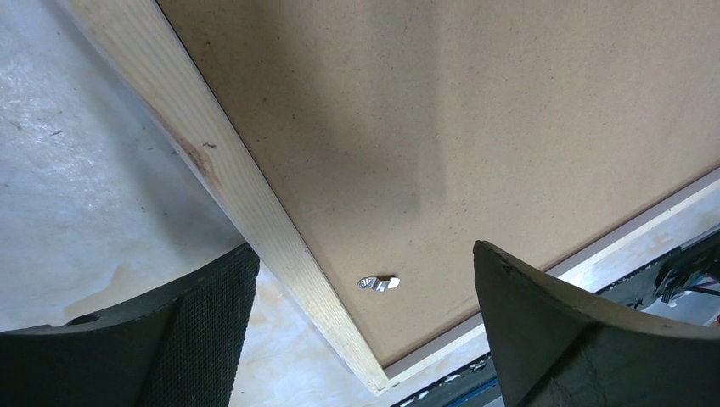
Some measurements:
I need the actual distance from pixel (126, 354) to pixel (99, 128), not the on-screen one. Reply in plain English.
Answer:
Close to 6.8 cm.
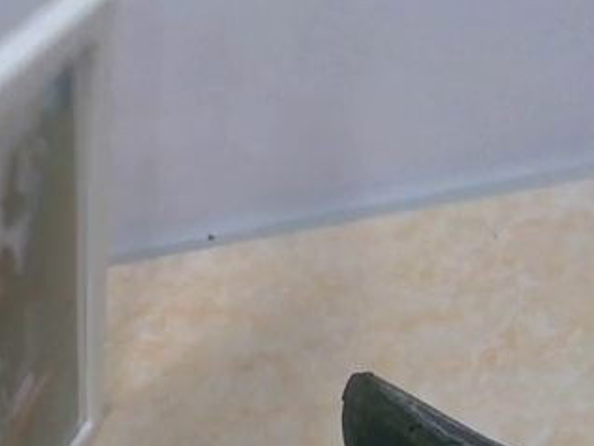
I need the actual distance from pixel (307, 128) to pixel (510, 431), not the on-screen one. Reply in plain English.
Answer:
Close to 32.2 cm.
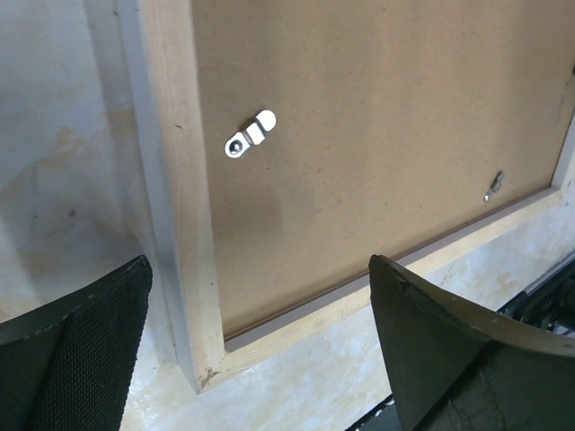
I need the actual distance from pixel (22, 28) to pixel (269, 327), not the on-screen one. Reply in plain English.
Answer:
Close to 15.6 cm.
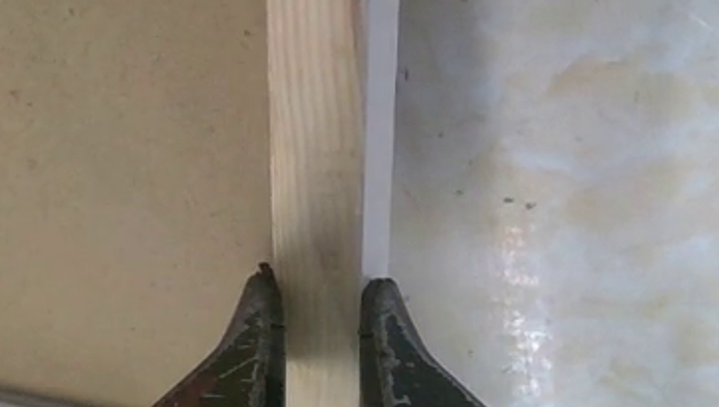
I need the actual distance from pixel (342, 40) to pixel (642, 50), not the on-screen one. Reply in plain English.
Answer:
Close to 8.7 cm.
